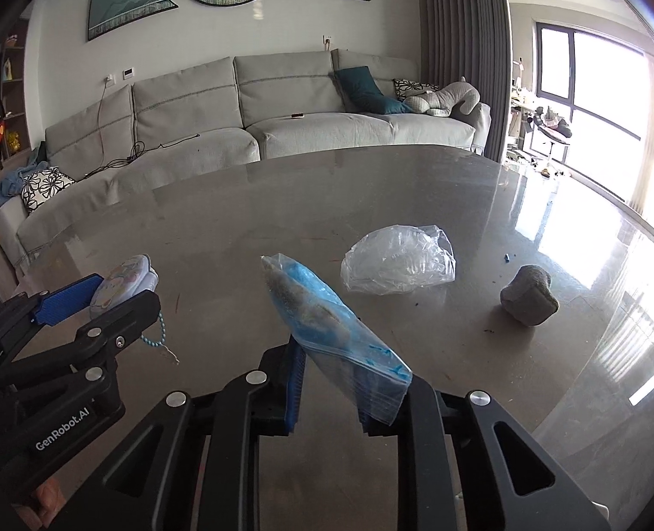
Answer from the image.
- case pixel: (123, 279)
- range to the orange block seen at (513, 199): not in this picture
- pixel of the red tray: red tray not visible
- grey table position in the image: (243, 206)
